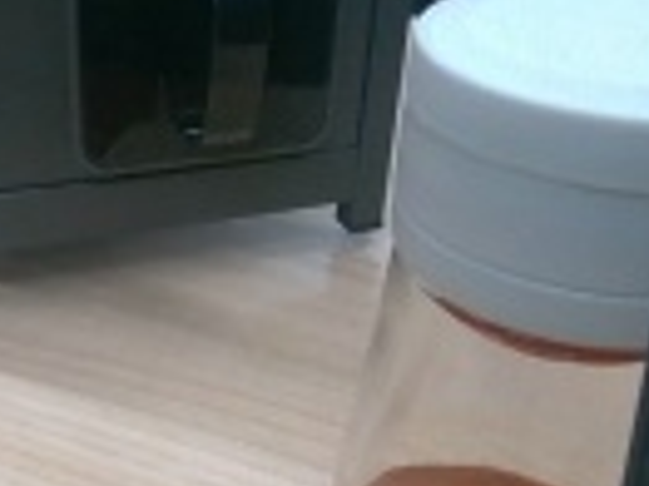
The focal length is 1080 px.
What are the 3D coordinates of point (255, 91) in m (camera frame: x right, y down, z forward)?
(-0.020, -0.041, 0.302)

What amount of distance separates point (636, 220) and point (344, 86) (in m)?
0.20

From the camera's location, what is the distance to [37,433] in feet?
0.92

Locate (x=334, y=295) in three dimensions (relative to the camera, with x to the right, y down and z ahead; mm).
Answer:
(2, 17, 350)

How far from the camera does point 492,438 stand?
176 millimetres

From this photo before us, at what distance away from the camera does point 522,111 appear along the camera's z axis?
0.15 metres

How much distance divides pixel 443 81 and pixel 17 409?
178 millimetres

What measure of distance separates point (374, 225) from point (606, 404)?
212 millimetres

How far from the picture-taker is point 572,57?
159mm

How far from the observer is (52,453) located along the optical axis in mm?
274

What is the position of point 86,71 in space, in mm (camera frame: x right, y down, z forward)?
(-68, -49, 304)

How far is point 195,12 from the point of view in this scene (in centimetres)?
29.6

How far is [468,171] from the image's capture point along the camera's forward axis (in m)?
0.16

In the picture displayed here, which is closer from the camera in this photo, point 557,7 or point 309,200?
point 557,7

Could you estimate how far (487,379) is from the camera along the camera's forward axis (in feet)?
0.57

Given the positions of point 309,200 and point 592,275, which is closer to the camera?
point 592,275

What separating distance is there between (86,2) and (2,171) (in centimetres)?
5.5

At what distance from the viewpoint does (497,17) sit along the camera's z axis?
0.561 ft

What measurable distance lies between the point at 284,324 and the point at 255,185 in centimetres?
4.7

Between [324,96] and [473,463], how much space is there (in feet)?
0.59
